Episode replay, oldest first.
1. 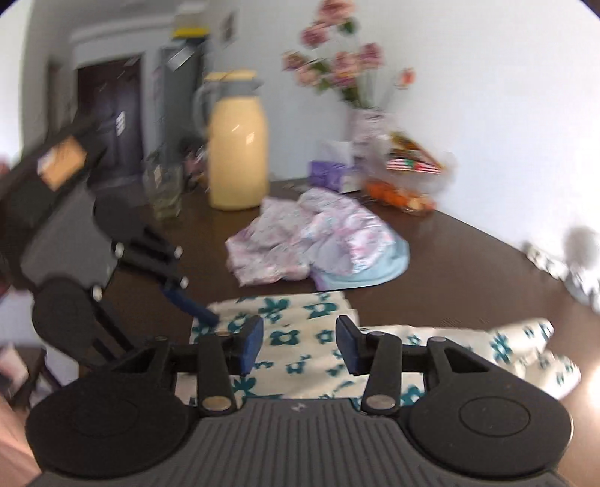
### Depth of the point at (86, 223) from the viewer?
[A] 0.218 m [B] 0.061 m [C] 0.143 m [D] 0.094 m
C

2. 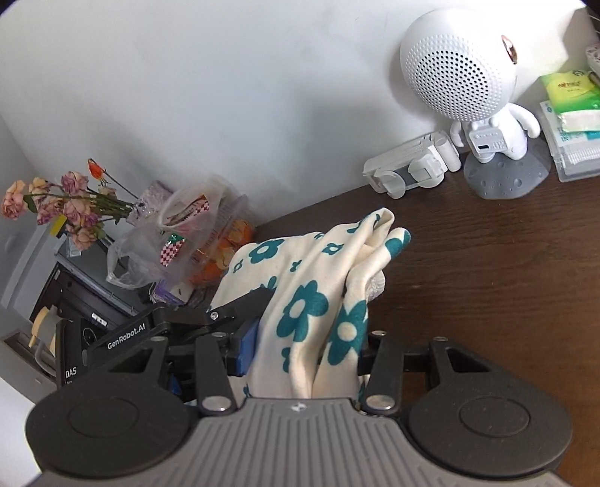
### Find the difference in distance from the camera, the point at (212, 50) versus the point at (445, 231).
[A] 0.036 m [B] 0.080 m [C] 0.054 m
C

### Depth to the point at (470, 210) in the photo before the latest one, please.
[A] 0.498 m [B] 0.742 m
A

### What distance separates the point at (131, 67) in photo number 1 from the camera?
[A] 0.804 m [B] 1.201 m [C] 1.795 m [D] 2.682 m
D

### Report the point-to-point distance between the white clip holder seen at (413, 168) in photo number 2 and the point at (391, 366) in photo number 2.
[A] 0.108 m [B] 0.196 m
B

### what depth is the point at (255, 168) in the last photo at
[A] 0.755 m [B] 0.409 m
B

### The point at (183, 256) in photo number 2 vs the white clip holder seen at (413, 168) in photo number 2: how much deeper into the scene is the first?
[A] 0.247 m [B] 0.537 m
A

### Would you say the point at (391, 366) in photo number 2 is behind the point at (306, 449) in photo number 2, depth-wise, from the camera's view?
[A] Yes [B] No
A

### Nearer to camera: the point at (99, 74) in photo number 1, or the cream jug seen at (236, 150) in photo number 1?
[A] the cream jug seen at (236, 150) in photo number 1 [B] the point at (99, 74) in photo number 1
A

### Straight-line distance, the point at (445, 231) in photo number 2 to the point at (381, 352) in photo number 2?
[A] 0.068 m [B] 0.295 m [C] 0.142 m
C

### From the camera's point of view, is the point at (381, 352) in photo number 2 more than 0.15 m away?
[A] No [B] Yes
A

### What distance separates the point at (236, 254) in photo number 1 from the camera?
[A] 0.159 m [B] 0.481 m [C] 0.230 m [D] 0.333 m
D

